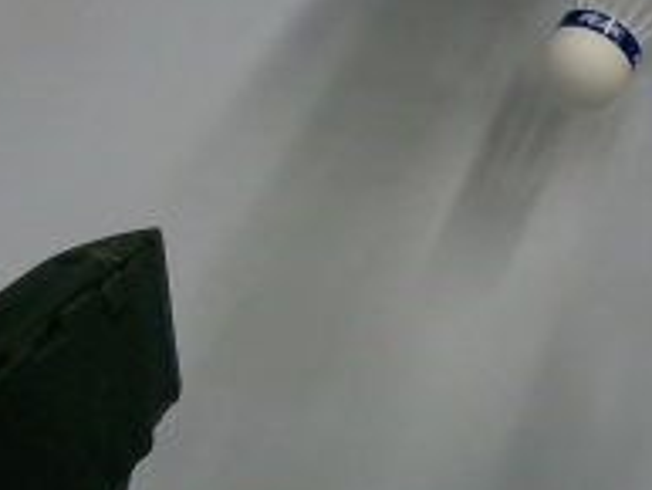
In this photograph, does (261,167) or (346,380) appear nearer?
(346,380)

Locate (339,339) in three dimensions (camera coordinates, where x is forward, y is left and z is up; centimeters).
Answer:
(23.8, -0.5, -3.0)

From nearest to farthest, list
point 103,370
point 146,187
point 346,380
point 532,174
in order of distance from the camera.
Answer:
point 103,370 < point 346,380 < point 532,174 < point 146,187

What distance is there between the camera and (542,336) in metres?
0.227

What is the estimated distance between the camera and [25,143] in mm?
299

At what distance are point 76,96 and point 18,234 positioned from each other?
0.208 ft

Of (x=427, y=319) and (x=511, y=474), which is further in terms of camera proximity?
(x=427, y=319)

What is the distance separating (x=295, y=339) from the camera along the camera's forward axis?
240 millimetres

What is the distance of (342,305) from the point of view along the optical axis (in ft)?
0.799

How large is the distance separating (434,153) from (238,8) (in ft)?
0.376

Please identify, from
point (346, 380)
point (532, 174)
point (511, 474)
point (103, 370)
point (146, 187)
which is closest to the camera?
point (103, 370)

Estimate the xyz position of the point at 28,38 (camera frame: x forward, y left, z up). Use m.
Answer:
(0.329, 0.121, 0.086)

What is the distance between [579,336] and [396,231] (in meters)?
0.072

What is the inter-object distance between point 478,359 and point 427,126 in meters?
0.095

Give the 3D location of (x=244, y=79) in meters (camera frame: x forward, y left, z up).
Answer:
(0.301, 0.031, 0.066)

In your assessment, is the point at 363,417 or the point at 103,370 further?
the point at 363,417

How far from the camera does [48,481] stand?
7.1 cm

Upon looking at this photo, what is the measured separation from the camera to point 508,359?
0.738 ft

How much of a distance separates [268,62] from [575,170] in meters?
0.131

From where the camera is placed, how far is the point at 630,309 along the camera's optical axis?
22.7 centimetres

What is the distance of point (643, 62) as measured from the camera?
10.95 inches

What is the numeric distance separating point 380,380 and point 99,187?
0.128 meters

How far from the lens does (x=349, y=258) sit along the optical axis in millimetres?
252
